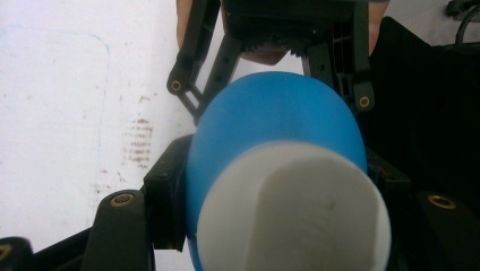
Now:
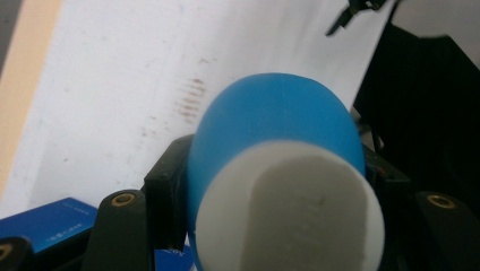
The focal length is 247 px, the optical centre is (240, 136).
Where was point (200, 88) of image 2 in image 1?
[147, 128]
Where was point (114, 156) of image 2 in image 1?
[70, 222]
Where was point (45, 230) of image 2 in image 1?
out of view
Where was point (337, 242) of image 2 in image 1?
on the gripper
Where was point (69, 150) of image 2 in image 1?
[17, 229]
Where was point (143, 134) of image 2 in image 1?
[96, 191]
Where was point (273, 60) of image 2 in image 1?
hidden
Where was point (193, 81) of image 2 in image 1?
[137, 123]
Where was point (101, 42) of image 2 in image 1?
[27, 102]
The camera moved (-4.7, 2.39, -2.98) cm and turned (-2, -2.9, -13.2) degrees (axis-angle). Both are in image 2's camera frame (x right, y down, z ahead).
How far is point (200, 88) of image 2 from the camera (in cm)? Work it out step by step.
Match in image 1: (147, 128)
Lens distortion: small
Without the rotation = (147, 128) rotated by (2, 2.9, 13.2) degrees = (166, 100)
Parallax in x = 166 - 200 = -34 px
Pixels from centre = 166 - 240 = -74 px
Depth = (focal length × move right - pixels from centre × move ahead) / parallax = (247 × (-4.7) - (-74) × (-2.98)) / (-34) = (-1160.9 - 220.52) / (-34) = -1381.42 / (-34) = 40.6 cm
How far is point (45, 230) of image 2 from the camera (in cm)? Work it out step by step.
Match in image 1: out of view, so can't triangulate
Depth ≈ 32.1 cm
